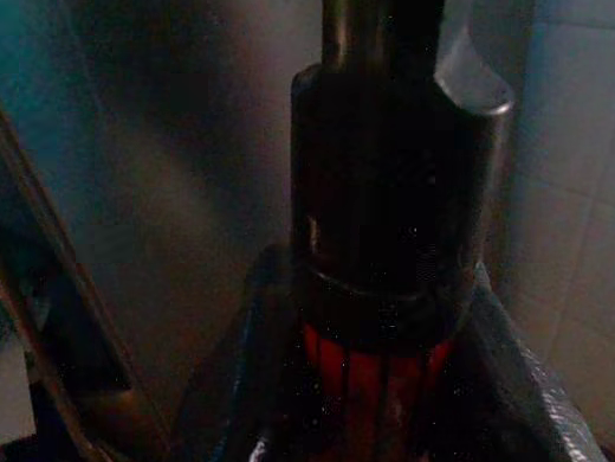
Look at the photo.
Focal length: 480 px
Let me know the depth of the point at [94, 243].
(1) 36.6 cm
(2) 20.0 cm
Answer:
1
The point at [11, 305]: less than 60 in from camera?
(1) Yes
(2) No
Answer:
1
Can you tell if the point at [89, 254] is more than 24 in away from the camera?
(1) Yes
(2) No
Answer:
2
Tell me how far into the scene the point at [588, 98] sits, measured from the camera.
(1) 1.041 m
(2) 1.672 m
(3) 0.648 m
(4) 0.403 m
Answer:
3
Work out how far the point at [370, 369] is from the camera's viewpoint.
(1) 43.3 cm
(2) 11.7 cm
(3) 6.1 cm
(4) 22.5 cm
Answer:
3
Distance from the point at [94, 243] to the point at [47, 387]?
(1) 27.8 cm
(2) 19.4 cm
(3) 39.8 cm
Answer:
3
